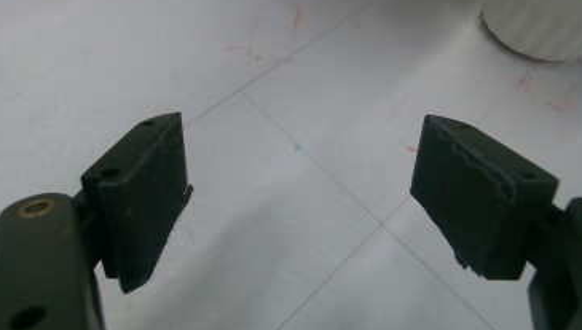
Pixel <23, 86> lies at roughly 16.4 centimetres from the camera.
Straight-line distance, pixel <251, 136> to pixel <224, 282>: 6.7 centimetres.
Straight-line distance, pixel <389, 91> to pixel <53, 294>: 16.7 centimetres.
